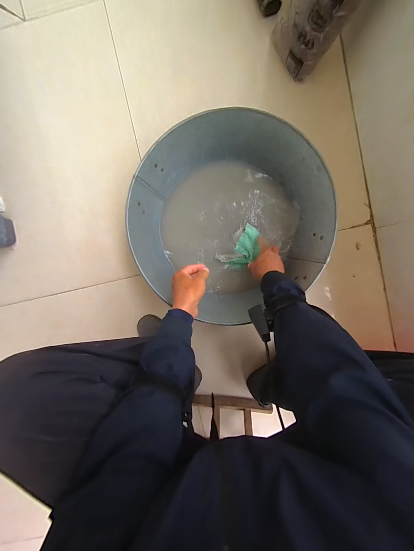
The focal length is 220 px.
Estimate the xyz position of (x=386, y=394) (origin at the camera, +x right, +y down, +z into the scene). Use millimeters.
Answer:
(206, 137, 254)

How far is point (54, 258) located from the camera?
0.67 metres

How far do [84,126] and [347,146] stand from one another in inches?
29.66

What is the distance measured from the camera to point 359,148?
0.61 metres

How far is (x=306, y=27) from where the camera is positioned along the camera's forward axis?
1.679 ft

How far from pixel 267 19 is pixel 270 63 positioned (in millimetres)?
108

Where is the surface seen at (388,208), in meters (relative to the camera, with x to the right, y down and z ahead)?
(0.475, -0.176, 0.578)

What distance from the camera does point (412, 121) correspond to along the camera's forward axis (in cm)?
47.5

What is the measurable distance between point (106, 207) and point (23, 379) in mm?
537

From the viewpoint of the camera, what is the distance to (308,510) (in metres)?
0.19

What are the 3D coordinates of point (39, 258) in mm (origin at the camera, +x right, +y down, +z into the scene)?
(-513, -52, 677)

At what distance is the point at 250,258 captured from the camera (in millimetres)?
631

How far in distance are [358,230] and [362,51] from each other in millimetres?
435

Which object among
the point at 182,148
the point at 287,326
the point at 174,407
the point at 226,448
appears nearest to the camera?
the point at 226,448

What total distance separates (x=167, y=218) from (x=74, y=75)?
0.50m

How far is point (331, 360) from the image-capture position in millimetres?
299

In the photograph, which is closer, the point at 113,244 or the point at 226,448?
the point at 226,448

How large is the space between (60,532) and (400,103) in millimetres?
905

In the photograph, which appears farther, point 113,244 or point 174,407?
point 113,244

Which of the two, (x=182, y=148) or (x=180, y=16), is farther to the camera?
(x=180, y=16)

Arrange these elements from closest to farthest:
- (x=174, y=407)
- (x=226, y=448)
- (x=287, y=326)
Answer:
(x=226, y=448)
(x=174, y=407)
(x=287, y=326)

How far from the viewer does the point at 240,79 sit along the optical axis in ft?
2.05

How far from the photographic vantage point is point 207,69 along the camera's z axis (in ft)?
2.07
